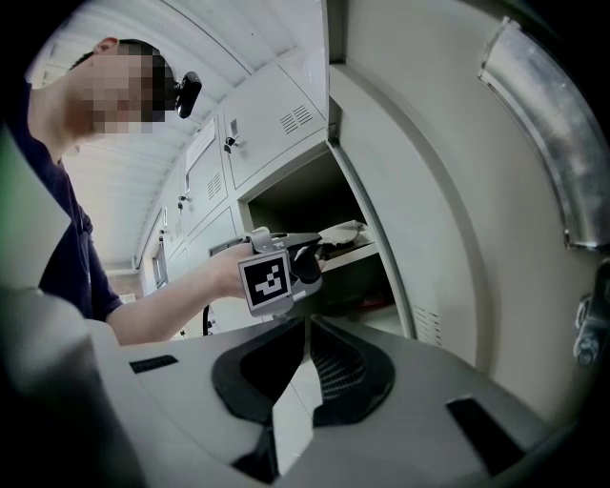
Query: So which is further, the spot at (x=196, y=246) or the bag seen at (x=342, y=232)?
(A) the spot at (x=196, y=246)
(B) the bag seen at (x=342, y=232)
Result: A
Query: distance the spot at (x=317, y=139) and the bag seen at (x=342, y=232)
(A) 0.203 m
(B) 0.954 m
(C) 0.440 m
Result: A
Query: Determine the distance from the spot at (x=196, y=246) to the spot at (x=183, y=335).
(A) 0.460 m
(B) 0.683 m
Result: A
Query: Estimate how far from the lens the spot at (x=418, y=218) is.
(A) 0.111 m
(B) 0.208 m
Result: A
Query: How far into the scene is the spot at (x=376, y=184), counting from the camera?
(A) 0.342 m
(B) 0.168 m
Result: B
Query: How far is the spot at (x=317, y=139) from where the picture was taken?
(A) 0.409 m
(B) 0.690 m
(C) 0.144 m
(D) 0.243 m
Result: D
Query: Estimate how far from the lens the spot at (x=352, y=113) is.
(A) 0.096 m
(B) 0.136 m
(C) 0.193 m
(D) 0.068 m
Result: B
